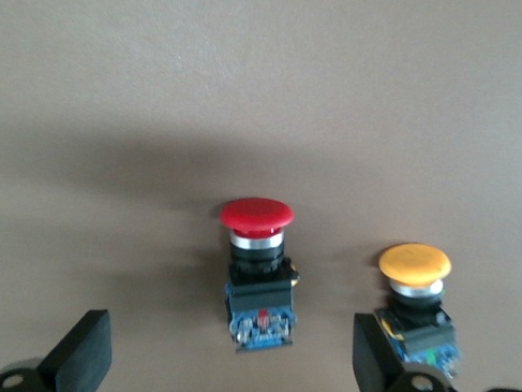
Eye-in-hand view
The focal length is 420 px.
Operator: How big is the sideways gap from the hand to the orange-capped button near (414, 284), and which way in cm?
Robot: 9.6 centimetres right
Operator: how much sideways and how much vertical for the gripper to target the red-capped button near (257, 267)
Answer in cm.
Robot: 0.9 centimetres right, 0.3 centimetres up
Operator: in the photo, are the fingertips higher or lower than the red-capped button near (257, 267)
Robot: lower
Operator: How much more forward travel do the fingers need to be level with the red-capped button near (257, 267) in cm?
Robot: approx. 5.5 centimetres
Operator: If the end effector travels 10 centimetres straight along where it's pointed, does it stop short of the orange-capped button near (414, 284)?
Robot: no
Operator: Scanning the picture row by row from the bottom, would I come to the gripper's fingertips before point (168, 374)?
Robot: no
